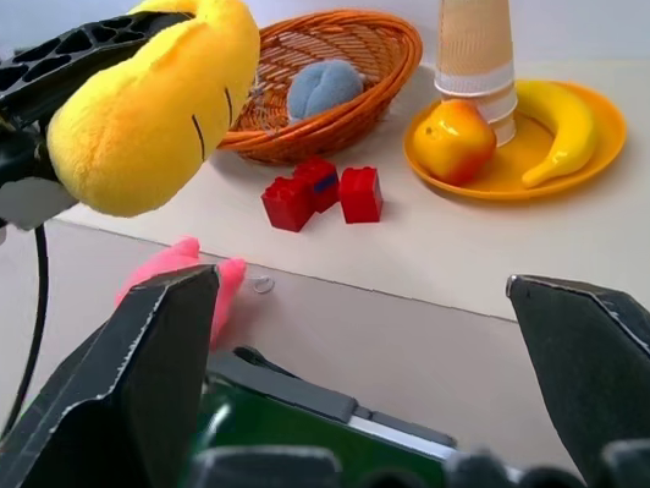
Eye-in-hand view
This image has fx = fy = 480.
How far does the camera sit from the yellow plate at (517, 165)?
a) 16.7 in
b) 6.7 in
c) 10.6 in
a)
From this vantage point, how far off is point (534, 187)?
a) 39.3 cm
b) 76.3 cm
a)
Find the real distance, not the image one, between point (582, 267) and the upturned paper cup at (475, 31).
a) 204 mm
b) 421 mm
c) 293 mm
a)
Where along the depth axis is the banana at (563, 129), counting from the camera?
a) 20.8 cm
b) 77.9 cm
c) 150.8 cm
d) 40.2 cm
d)
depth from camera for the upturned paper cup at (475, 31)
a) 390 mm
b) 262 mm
a)
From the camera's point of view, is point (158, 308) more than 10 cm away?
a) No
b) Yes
a)
